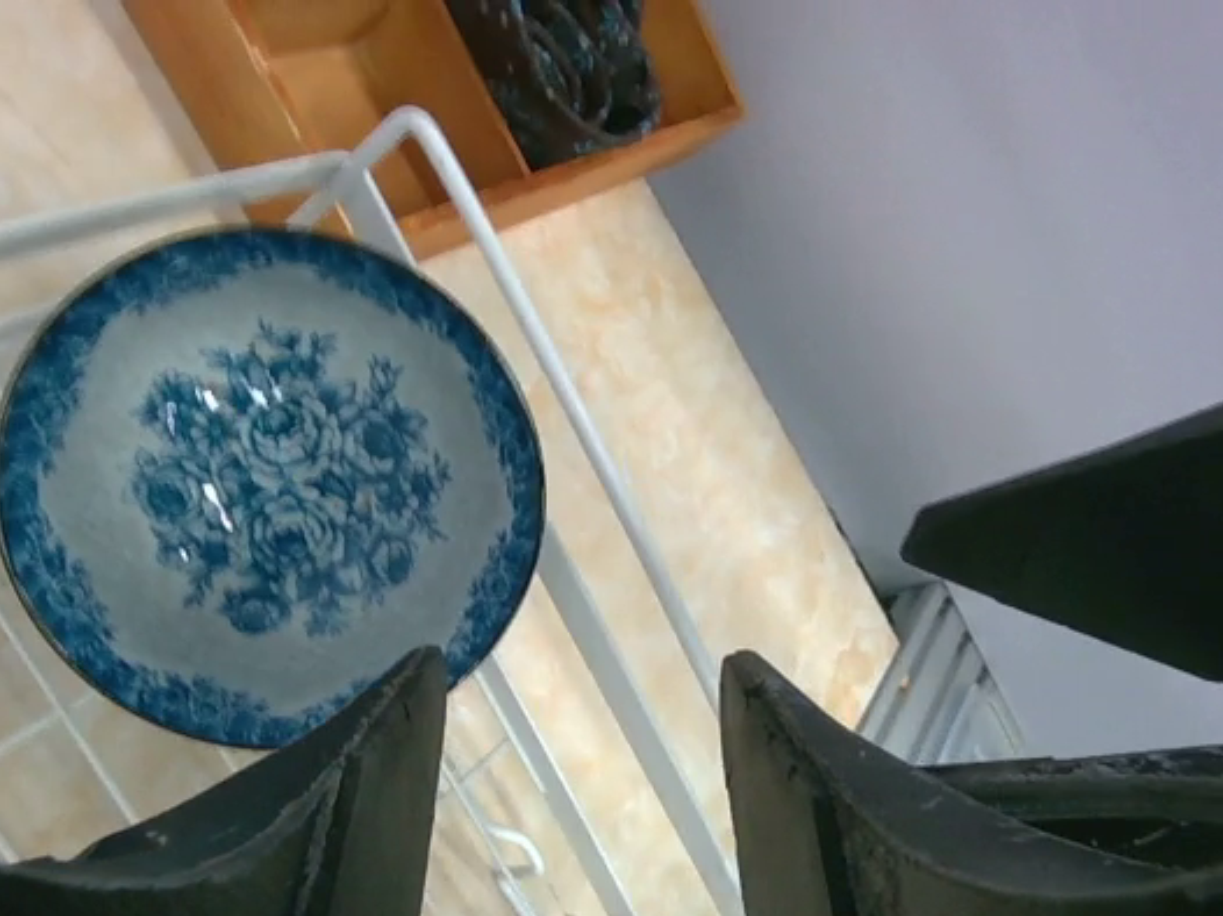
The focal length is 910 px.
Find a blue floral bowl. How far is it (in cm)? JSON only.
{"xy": [266, 470], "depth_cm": 23.0}
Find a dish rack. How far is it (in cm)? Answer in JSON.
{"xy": [331, 180], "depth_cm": 21.9}
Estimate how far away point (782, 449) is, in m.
0.512
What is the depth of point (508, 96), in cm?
33.8
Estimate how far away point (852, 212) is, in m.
0.487
